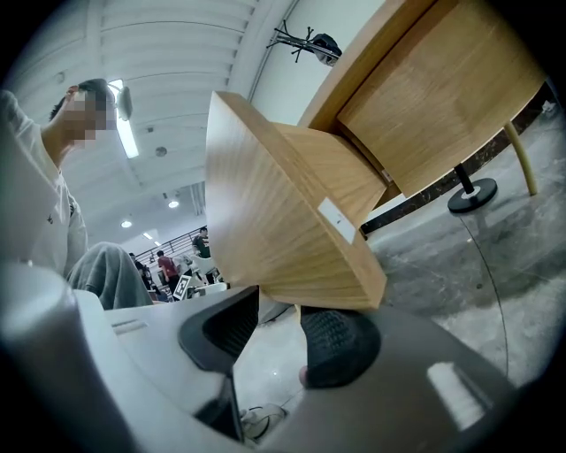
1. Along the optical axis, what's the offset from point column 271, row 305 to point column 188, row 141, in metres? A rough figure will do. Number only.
1.4
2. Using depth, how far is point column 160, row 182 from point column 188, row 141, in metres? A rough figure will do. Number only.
1.1
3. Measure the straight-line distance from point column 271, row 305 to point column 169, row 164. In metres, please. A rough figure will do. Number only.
3.1
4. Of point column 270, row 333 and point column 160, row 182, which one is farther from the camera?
point column 160, row 182
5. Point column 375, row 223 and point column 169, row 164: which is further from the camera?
point column 169, row 164
